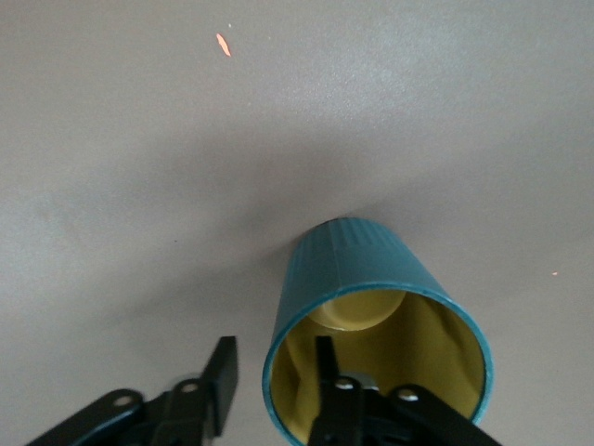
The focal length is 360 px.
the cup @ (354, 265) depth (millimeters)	136
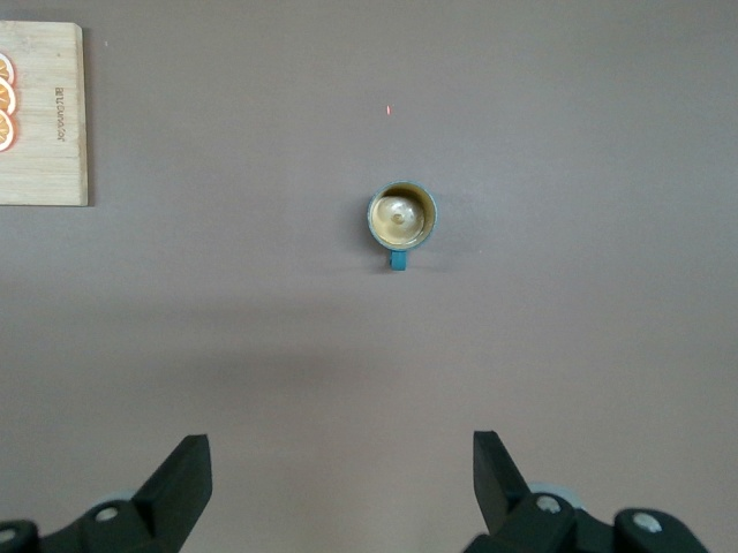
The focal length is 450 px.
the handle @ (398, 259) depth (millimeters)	595
